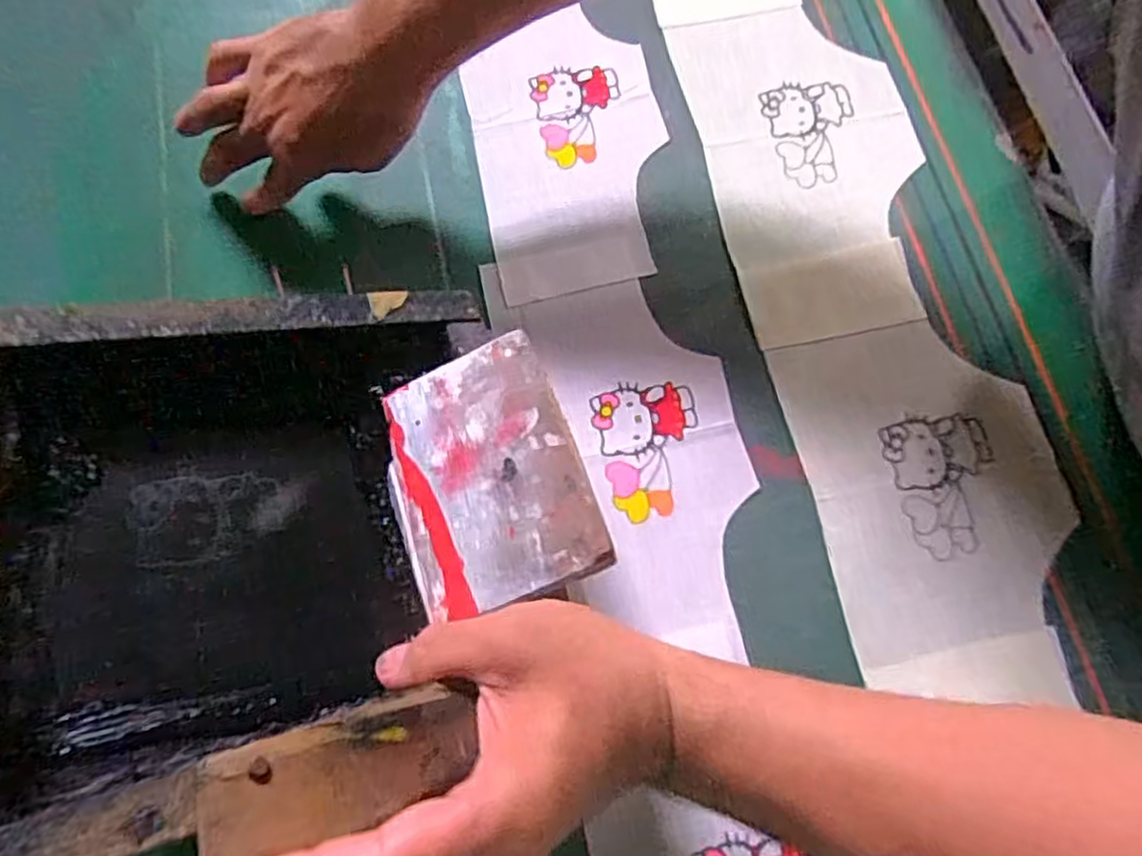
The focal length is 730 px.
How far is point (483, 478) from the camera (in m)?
0.36
